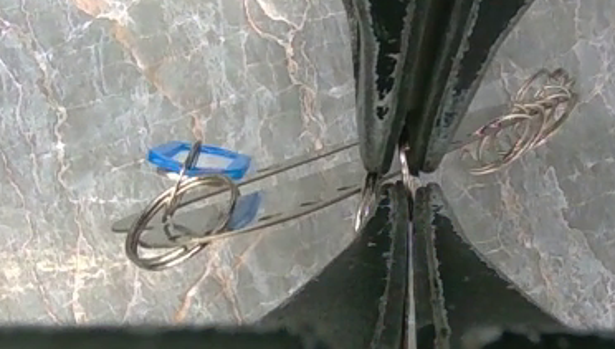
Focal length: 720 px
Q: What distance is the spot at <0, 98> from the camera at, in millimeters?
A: 304 mm.
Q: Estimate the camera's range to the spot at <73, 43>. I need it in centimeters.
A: 30.3 cm.
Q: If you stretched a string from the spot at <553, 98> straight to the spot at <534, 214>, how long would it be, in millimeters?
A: 53 mm.
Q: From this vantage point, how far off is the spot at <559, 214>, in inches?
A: 12.4 in.
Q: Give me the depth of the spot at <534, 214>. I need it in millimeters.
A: 315 mm.
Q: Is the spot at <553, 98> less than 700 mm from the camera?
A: Yes.
